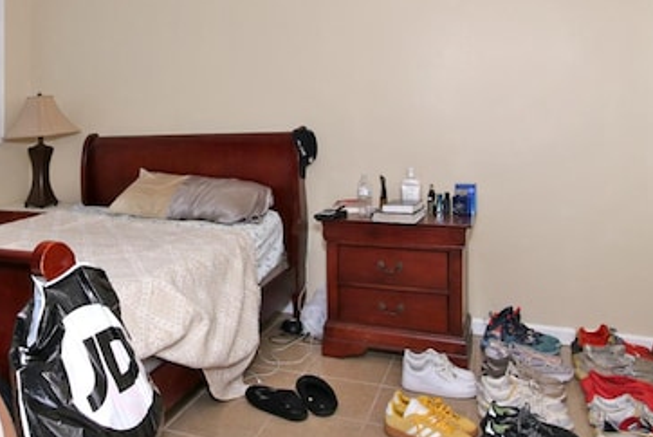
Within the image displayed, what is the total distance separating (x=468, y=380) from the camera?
2.62 m

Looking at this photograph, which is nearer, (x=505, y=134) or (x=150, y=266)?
(x=150, y=266)

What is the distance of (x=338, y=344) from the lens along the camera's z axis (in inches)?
116

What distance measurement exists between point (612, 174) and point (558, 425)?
51.1 inches

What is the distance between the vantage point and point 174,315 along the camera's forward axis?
1.98 meters

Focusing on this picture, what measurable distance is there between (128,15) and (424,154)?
2.12 meters

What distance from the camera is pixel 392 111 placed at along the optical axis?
3246 mm

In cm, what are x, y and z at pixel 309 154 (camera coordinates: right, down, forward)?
(-11, -37, 332)

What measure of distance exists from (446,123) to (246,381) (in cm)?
167

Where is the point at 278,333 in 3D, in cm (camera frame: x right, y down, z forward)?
(-28, 64, 331)

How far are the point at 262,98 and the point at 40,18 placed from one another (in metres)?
1.86

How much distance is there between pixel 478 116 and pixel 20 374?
254cm

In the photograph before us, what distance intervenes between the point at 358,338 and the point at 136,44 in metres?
2.34

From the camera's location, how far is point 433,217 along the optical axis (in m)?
2.98

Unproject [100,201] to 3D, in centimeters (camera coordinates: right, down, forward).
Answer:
(-154, -11, 375)

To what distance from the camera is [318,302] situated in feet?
10.8

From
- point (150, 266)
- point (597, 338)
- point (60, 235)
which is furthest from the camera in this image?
point (597, 338)

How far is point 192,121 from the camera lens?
11.8 ft

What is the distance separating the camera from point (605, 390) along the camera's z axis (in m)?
2.54

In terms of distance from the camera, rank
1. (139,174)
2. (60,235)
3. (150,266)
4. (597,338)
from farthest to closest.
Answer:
(139,174), (597,338), (60,235), (150,266)

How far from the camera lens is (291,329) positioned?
3306 mm

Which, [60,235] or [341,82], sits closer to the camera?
[60,235]

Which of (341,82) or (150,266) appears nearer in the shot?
(150,266)
